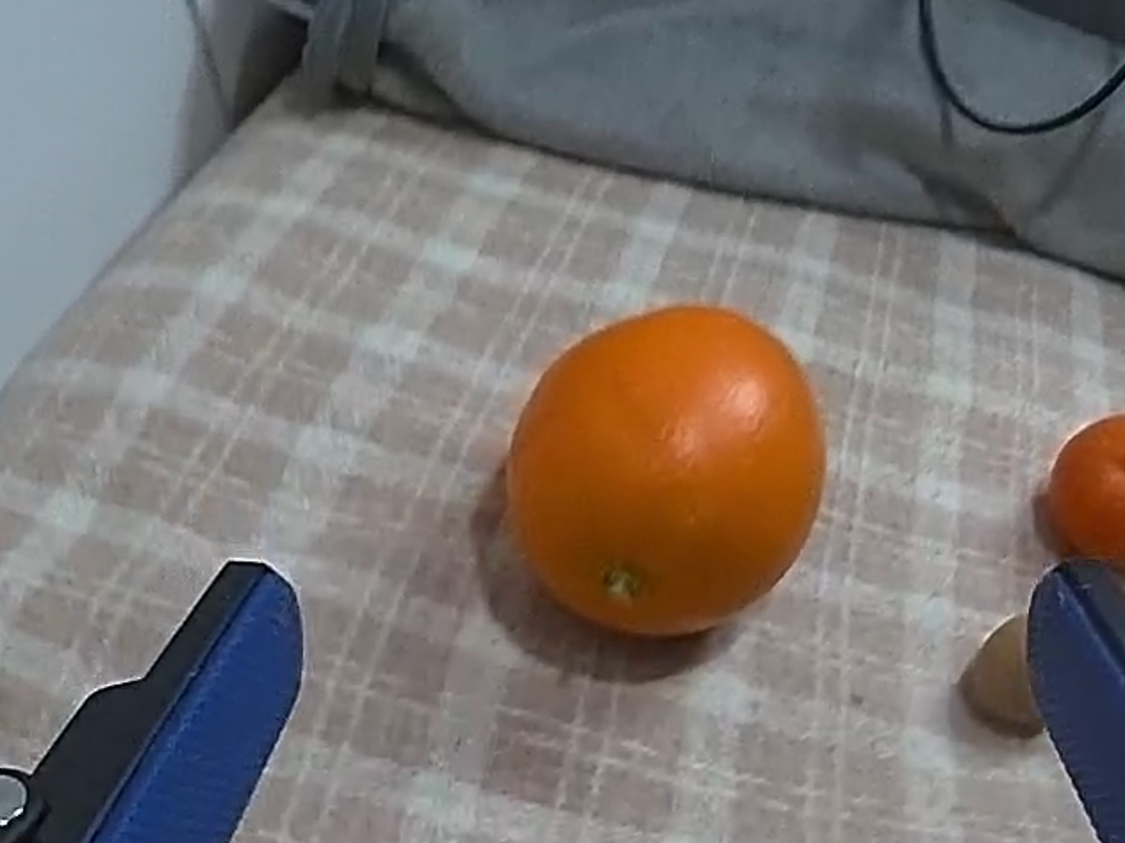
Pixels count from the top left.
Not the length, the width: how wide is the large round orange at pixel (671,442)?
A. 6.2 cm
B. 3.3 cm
A. 6.2 cm
